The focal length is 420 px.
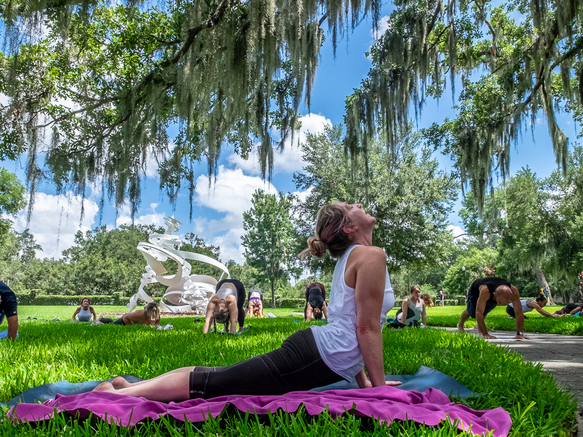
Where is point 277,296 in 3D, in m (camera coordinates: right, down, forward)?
(-1.69, 9.30, 50.60)

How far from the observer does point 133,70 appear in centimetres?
825

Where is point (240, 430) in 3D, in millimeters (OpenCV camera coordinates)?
(-192, 807, 1611)

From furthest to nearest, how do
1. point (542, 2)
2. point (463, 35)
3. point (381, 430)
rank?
1. point (463, 35)
2. point (542, 2)
3. point (381, 430)

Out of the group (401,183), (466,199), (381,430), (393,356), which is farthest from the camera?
(401,183)

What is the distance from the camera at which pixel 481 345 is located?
423 cm

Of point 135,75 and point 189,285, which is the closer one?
point 135,75

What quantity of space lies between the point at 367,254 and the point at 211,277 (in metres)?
15.6

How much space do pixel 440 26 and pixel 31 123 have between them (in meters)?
7.85

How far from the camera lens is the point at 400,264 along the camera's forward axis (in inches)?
861

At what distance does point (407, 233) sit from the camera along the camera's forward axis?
2081 cm

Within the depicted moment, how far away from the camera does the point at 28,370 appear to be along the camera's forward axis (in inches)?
116

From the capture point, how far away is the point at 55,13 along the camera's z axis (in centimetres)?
529

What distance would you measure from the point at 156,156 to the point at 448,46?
216 inches

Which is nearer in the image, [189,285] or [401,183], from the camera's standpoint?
[189,285]

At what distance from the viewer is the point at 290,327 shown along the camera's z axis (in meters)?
7.38

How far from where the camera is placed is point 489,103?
9.63 metres

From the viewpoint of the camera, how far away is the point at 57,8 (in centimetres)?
524

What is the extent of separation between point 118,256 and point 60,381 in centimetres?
5415

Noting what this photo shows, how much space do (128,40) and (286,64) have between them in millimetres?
3348

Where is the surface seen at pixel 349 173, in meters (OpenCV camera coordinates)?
(2.92, -2.24, 21.15)

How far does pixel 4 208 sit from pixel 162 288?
1426 cm

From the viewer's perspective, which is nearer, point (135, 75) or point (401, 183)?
point (135, 75)
